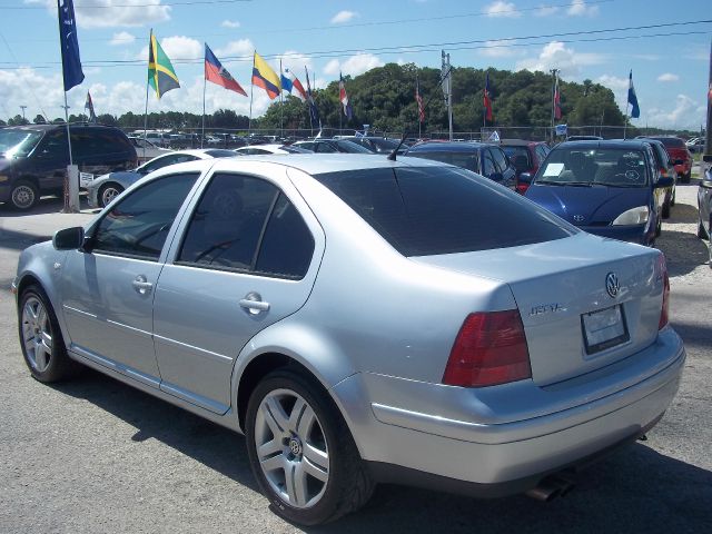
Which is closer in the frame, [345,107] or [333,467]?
[333,467]

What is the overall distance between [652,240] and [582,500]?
7.04m

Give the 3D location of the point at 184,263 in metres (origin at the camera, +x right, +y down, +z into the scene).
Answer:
(-0.90, -0.02, 3.97)

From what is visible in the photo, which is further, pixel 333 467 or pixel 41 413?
pixel 41 413

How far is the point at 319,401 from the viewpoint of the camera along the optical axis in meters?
3.15

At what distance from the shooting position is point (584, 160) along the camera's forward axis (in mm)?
10953

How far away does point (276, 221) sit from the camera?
364cm

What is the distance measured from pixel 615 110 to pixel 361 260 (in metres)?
70.3

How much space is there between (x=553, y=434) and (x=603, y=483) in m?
1.18

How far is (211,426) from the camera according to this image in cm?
463

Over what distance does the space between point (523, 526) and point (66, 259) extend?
327 centimetres

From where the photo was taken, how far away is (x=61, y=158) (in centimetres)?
1897

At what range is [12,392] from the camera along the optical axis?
17.2 ft

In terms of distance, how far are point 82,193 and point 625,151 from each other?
1441 cm

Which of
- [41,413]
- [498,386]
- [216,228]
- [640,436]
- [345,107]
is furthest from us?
[345,107]

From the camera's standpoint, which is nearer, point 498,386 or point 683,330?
point 498,386

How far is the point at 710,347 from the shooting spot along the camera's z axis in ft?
20.1

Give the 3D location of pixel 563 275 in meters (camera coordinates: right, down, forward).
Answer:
(0.83, 0.03, 3.03)

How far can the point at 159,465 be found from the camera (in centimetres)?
408

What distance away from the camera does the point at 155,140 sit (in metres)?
41.7

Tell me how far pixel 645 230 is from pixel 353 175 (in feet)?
21.5

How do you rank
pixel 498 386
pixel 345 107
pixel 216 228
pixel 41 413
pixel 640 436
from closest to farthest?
pixel 498 386 → pixel 640 436 → pixel 216 228 → pixel 41 413 → pixel 345 107

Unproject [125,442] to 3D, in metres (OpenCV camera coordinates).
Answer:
(-1.35, 1.02, 4.40)
